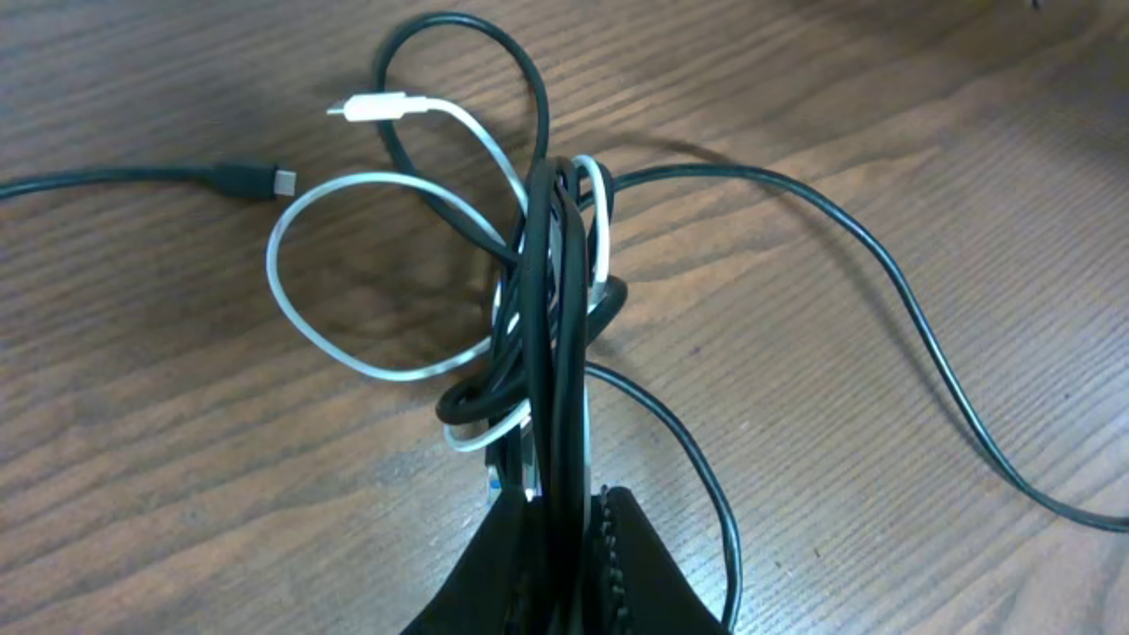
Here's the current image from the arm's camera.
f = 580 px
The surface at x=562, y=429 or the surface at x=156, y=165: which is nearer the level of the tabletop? the surface at x=156, y=165
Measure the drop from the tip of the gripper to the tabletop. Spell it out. twelve centimetres
